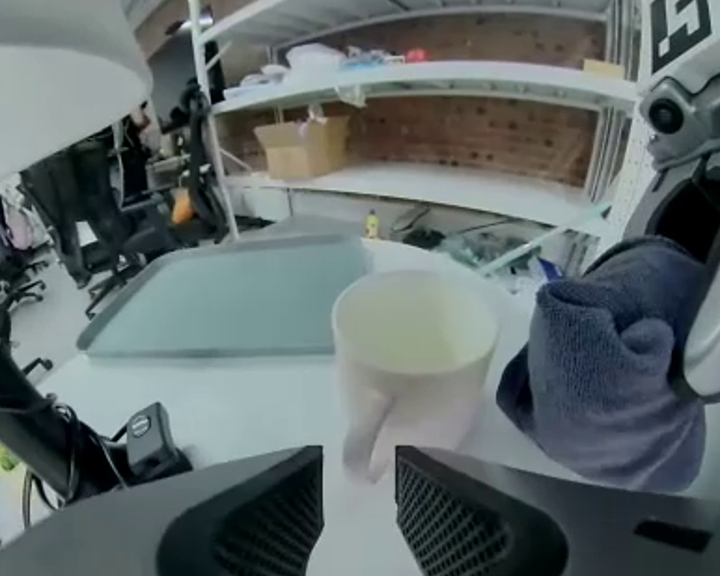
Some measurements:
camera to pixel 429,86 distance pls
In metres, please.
Its depth is about 1.227m.
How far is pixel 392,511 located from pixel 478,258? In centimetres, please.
I'd say 129.8cm.
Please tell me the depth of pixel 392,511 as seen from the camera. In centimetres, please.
The camera is 12.7cm from pixel 392,511.
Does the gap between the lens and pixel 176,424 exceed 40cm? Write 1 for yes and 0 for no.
0
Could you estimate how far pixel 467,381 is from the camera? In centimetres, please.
Its depth is about 11.4cm.
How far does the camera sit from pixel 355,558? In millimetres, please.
It's roughly 107mm from the lens.
